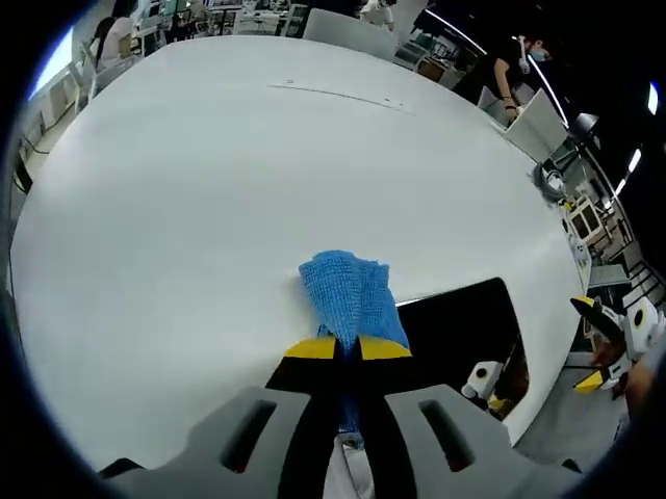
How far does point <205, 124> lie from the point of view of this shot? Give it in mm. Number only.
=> 198
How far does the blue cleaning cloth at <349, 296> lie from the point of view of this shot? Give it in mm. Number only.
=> 126
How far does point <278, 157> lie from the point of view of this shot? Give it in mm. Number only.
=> 201
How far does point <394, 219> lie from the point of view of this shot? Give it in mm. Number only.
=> 206
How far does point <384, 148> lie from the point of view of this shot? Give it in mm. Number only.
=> 268
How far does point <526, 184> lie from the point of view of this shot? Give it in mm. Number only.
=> 495
